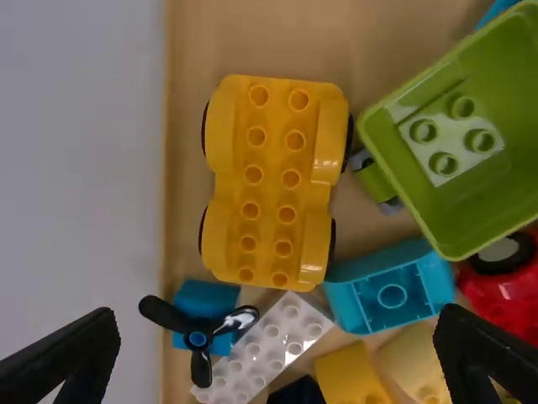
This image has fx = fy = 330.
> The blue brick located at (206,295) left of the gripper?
yes
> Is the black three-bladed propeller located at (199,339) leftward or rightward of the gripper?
left
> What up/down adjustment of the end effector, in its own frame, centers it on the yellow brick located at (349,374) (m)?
0.093m down
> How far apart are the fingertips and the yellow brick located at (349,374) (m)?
0.114m
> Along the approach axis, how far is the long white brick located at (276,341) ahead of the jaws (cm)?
6.2cm
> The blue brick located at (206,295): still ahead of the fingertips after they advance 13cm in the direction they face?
no
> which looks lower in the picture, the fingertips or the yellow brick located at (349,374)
the yellow brick located at (349,374)
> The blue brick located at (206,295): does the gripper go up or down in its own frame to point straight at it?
down
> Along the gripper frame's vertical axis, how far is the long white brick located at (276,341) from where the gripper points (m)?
0.078m down
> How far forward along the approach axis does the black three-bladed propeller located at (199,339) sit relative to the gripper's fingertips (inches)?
2.2in
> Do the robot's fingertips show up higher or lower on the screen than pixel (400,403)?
higher
